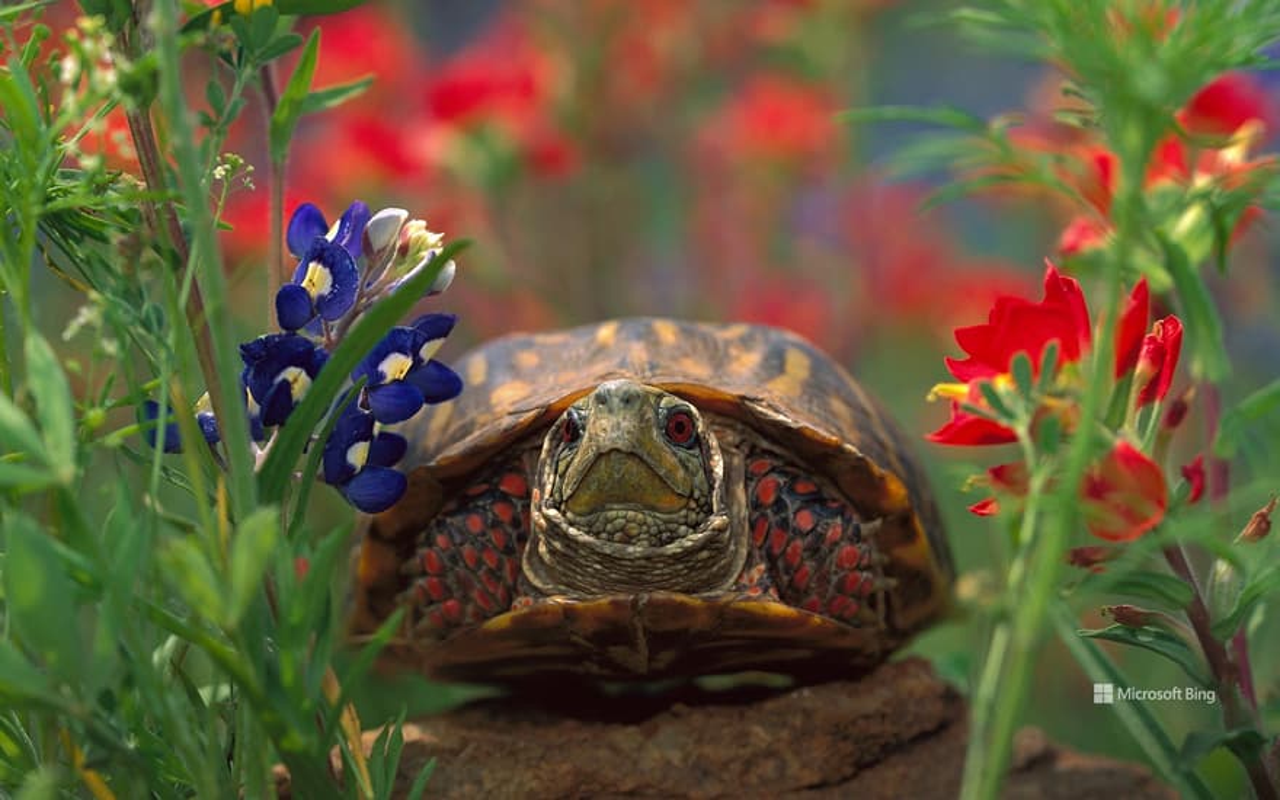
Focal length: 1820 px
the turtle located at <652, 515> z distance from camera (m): 0.304
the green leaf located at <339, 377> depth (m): 0.246
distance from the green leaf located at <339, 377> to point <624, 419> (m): 0.062
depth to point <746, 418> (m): 0.323
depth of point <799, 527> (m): 0.320
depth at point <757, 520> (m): 0.323
